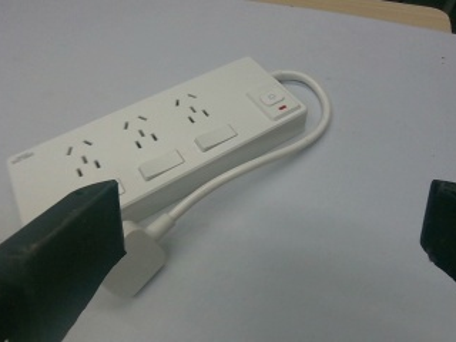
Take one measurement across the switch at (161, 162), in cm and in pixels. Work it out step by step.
Real span ≈ 2.9 cm
Opposite edges: (141, 173), (179, 154)
Span in pixels = sqrt((179 - 141)^2 + (173 - 154)^2) = 42 px
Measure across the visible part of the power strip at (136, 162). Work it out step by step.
Real span ≈ 20.9 cm
Opposite edges: (20, 212), (291, 96)
Span in pixels = sqrt((291 - 20)^2 + (212 - 96)^2) = 295 px
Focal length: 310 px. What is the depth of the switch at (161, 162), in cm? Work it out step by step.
Depth = focal length * real span / span in pixels = 310 * 2.9 / 42 = 21.4 cm
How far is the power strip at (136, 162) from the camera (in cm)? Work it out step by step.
Depth = focal length * real span / span in pixels = 310 * 20.9 / 295 = 22.0 cm
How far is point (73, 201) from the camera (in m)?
0.08
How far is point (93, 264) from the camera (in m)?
0.07
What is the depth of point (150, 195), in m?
0.20
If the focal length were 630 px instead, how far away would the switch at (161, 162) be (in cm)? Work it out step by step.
Depth = focal length * real span / span in pixels = 630 * 2.9 / 42 = 43.5 cm
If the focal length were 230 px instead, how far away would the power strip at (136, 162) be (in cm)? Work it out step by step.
Depth = focal length * real span / span in pixels = 230 * 20.9 / 295 = 16.3 cm
